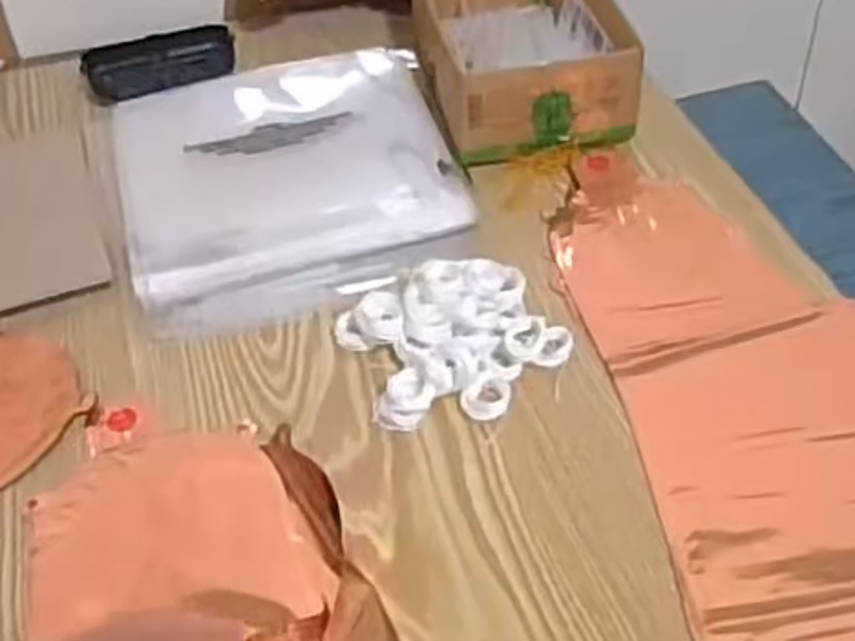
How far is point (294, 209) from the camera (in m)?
0.657
